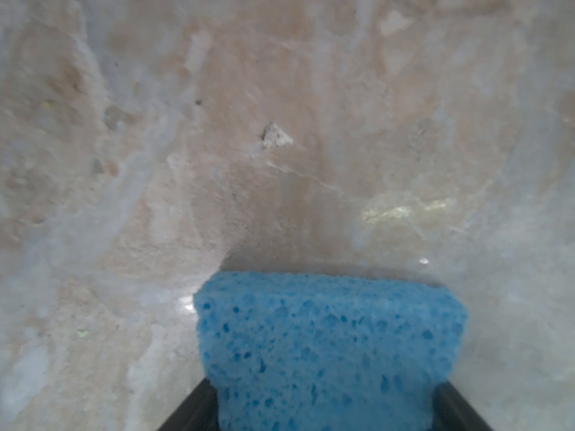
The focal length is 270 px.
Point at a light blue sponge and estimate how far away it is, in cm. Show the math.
Location: (327, 394)
Endpoints: (204, 367), (451, 367)
Apparent size = 451 − 204 = 247 px
Actual size ≈ 7.2 cm
Depth = focal length × actual size ÷ apparent size = 270 × 7.2 ÷ 247 = 7.9 cm
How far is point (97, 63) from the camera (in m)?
0.075
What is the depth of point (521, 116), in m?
0.077
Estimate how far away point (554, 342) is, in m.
0.093
